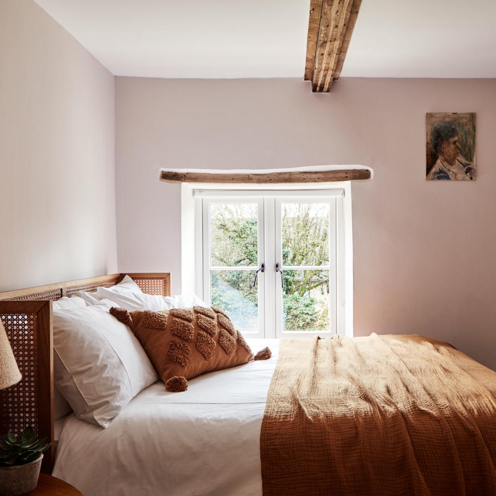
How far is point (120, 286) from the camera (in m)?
2.393
